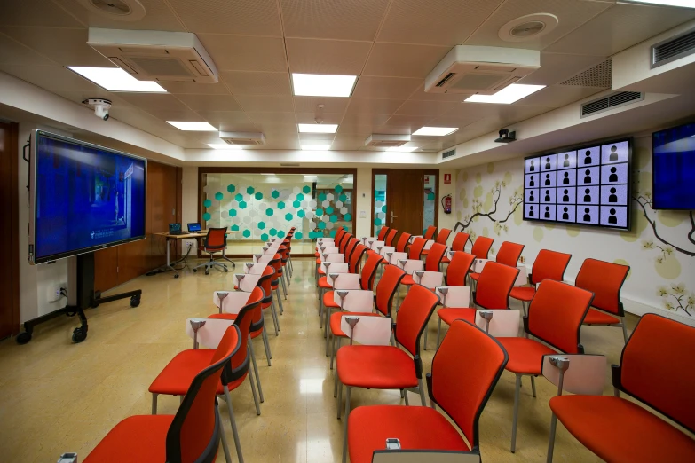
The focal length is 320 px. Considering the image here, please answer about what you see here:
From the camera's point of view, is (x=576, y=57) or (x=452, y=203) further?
(x=452, y=203)

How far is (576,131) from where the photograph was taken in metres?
4.36

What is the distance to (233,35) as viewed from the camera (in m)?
2.49

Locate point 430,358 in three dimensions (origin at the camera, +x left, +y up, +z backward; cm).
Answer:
(-80, -123, -304)

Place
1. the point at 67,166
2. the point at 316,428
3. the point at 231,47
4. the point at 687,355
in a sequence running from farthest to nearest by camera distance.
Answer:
the point at 67,166 > the point at 231,47 > the point at 316,428 > the point at 687,355

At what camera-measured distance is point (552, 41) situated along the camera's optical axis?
2.55 metres

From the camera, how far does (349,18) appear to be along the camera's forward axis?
2240 millimetres

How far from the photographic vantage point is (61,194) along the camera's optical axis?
3.28 m

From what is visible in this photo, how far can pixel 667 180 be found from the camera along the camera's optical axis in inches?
148

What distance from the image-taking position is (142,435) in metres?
1.39

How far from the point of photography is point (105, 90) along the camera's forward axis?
12.1 feet

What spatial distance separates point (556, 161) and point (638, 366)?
473cm

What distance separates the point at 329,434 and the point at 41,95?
15.3 feet

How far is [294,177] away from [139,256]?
4.24m

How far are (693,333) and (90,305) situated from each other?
5721 millimetres

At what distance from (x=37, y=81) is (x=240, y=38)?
8.53 feet

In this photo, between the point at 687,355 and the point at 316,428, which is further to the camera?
the point at 316,428

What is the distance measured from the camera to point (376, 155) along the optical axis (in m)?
8.01

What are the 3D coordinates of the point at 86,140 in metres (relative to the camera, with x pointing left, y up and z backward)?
(4.15, 1.45, -5.02)

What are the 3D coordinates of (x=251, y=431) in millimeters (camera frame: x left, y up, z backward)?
(640, -1337, -2109)

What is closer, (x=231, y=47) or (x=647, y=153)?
(x=231, y=47)

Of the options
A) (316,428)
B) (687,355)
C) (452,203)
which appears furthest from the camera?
(452,203)

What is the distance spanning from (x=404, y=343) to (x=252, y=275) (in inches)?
74.0
